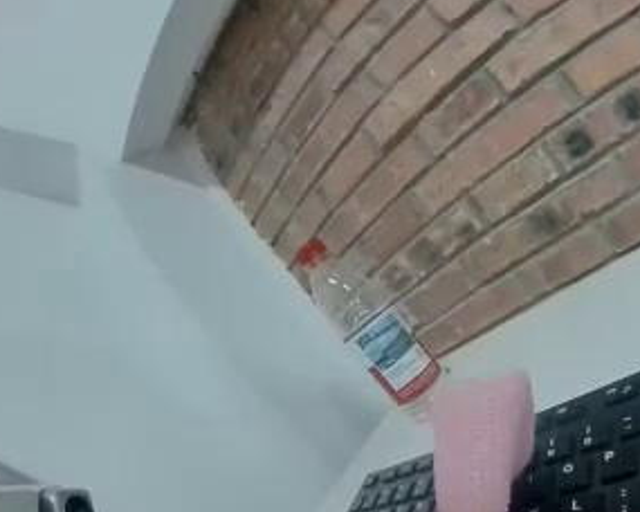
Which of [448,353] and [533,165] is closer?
[533,165]

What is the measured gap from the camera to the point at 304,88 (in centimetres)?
57.1

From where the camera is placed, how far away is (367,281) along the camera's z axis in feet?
1.169

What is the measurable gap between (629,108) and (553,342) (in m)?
0.287

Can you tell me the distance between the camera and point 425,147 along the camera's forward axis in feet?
1.514

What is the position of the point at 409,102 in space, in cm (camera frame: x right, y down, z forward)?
(10.6, -21.2, 46.3)

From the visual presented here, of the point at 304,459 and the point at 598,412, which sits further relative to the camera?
the point at 304,459

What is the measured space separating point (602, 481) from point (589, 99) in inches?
16.23

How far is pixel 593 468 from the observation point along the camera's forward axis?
0.264 ft

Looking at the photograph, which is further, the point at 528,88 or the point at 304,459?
the point at 304,459

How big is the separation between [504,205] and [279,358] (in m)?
0.437

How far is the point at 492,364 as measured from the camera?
332 millimetres

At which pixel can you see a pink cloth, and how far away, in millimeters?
(474,479), 69 millimeters

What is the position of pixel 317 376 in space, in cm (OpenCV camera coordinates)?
(-1.2, 21.1, 60.8)

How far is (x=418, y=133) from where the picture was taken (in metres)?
0.464

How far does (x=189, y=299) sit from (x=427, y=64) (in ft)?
1.622

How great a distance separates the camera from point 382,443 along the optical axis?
379 millimetres

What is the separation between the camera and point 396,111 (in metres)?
0.479
